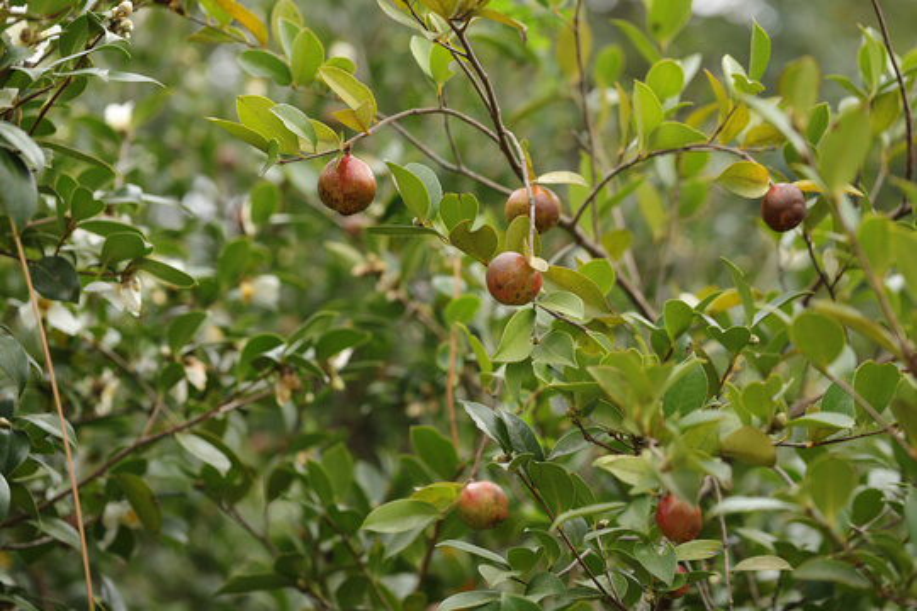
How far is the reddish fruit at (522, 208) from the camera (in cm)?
128.0
